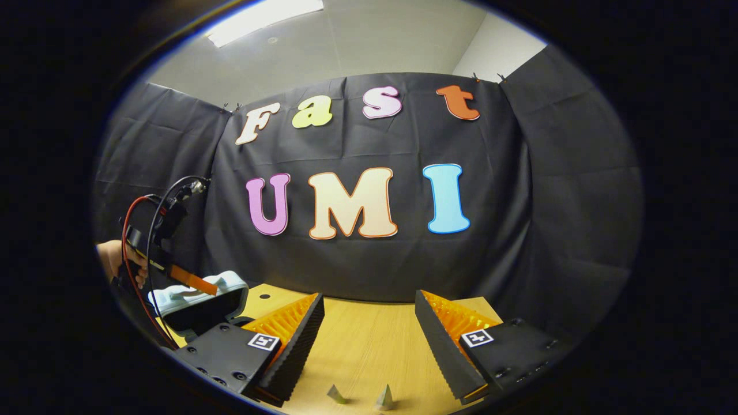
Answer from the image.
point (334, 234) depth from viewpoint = 69.7 centimetres
